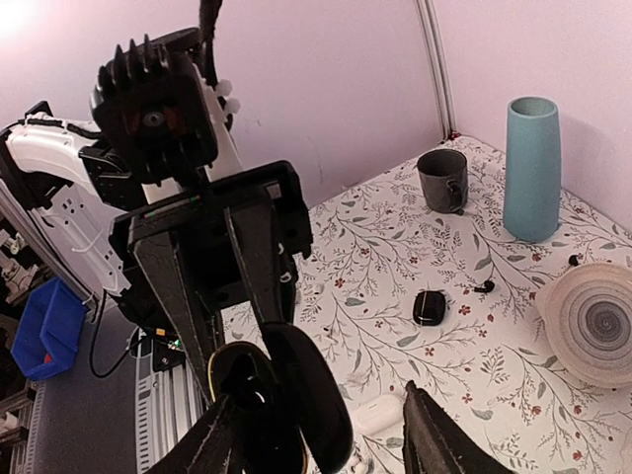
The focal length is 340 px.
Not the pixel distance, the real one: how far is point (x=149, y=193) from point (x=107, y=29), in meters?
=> The straight-line distance between point (x=149, y=193) and point (x=107, y=29) is 0.548 m.
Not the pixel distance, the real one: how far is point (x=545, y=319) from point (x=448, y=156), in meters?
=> The straight-line distance between point (x=545, y=319) and point (x=448, y=156) is 0.334 m.
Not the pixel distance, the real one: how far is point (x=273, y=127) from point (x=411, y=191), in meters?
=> The straight-line distance between point (x=273, y=127) and point (x=411, y=191) is 0.314 m.
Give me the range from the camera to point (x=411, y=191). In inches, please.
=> Relative to the camera, point (x=411, y=191) sits at a depth of 26.1 in.
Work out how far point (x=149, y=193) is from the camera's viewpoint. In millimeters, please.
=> Along the camera's viewing axis, point (x=149, y=193) is 158 mm out.
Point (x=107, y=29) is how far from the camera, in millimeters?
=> The distance from the camera to point (x=107, y=29) is 453 mm.
